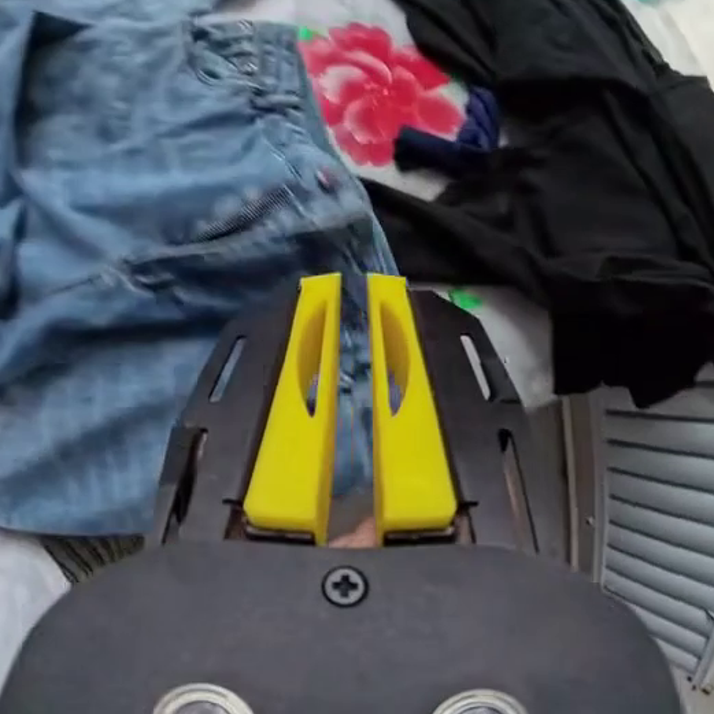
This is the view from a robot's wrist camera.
Measure how far the spot at pixel (143, 30) and the spot at pixel (291, 55) are from each other. Measure in cm. -> 18.8 centimeters
what is distance of the spot at pixel (293, 74) to the camera
Measure in cm. -> 36.6 centimeters
How far off is the spot at pixel (537, 266) from whoever took this picture? Measure in cm. -> 43.0 centimeters
Range to the spot at pixel (147, 579)? Measure in cm. -> 4.9 centimeters
distance from camera to the spot at pixel (291, 55)? Measure in cm. -> 36.1 centimeters
